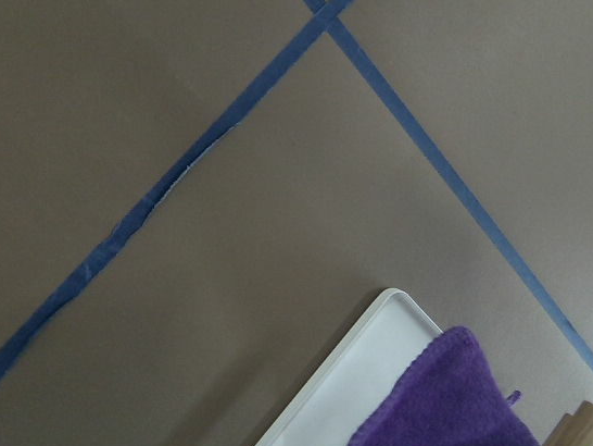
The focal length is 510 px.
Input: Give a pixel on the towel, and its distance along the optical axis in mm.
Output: (449, 414), 204 mm
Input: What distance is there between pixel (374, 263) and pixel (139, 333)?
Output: 143 mm.
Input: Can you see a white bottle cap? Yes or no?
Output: No.
